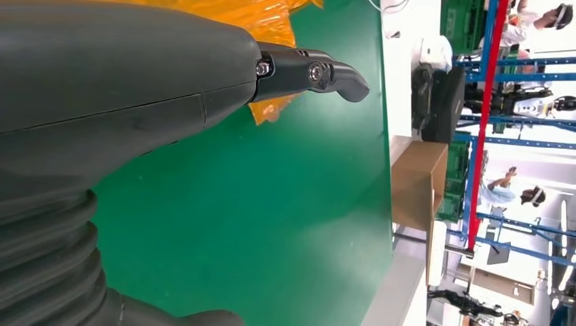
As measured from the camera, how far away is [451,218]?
288.0 centimetres
